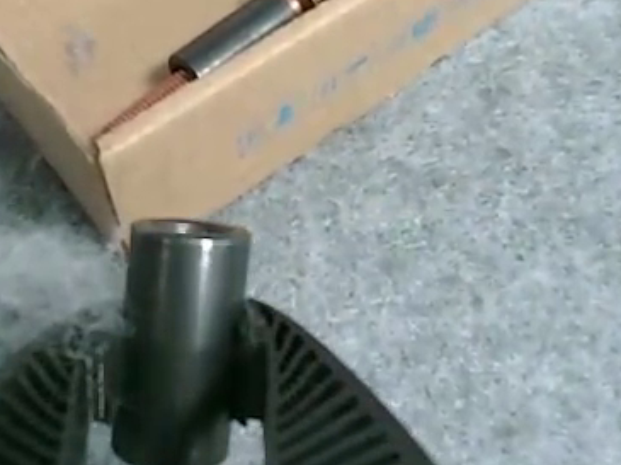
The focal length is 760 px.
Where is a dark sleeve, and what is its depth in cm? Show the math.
Location: (184, 261)
Opposite edges: (127, 340), (234, 351)
Span in the image = sqrt((234 - 127)^2 + (351 - 340)^2) = 108 px
Physical span ≈ 1.7 cm
Distance from the camera = focal length * physical span / span in the image = 760 * 1.7 / 108 = 12.0 cm
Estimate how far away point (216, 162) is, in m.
0.174
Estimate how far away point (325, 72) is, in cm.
17.7
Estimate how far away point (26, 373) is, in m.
0.104
